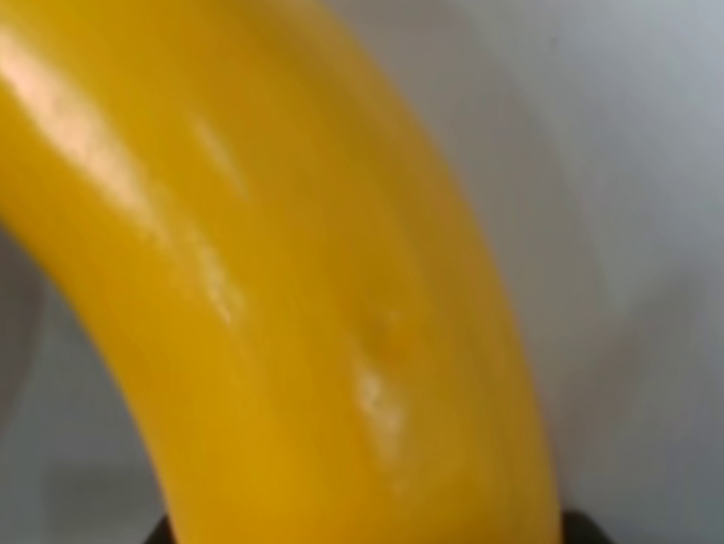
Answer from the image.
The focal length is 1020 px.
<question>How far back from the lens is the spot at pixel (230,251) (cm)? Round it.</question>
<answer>7 cm</answer>
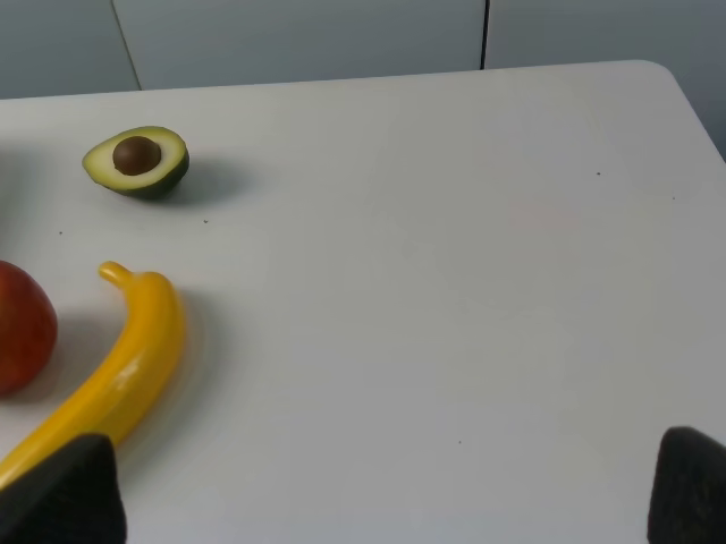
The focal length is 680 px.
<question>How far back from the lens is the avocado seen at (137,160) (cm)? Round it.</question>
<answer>53 cm</answer>
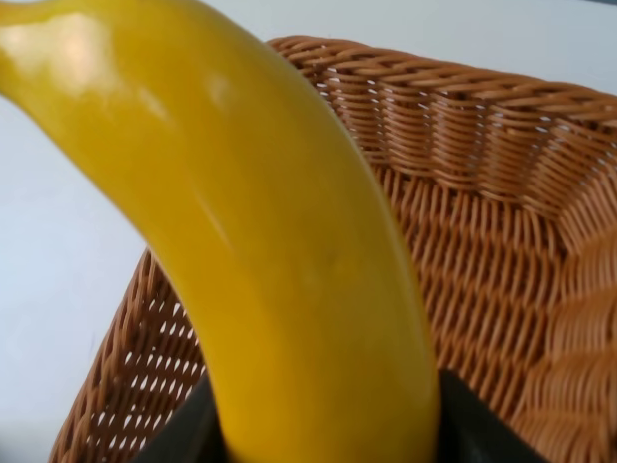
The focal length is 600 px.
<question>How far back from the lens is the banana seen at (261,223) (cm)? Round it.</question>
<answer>8 cm</answer>
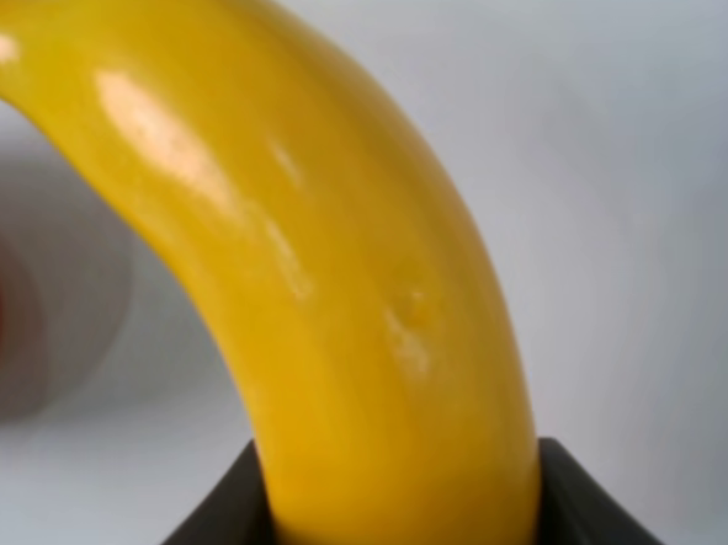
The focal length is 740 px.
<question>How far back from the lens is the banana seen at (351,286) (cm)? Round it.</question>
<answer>8 cm</answer>
